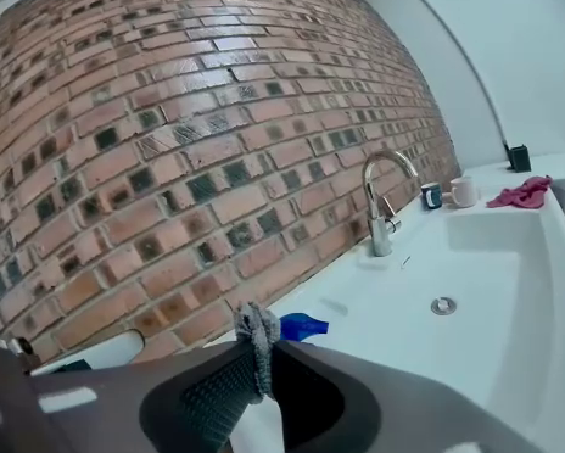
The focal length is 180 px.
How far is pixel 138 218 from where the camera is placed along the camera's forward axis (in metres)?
0.286

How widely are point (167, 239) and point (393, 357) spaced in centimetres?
49.1

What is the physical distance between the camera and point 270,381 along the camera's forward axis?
0.286 ft

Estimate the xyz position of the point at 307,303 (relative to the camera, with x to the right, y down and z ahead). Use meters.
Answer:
(0.059, 0.175, 0.394)

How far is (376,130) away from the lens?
601 millimetres

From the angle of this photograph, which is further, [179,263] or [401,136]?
[401,136]

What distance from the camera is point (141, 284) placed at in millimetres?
278

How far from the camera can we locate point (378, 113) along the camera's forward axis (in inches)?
24.32

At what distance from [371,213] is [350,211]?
0.068m

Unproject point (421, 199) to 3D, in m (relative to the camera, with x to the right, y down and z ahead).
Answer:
(0.551, -0.121, 0.648)

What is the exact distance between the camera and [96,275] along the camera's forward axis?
23.9cm

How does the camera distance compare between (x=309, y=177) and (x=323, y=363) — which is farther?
(x=309, y=177)

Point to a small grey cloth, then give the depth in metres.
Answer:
(259, 348), 0.090 metres

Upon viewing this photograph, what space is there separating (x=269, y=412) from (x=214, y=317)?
21.0 centimetres

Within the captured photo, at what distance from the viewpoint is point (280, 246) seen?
0.410 m

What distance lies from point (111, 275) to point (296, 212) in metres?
0.412

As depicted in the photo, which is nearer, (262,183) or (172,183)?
(172,183)

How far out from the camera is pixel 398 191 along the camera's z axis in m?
0.633
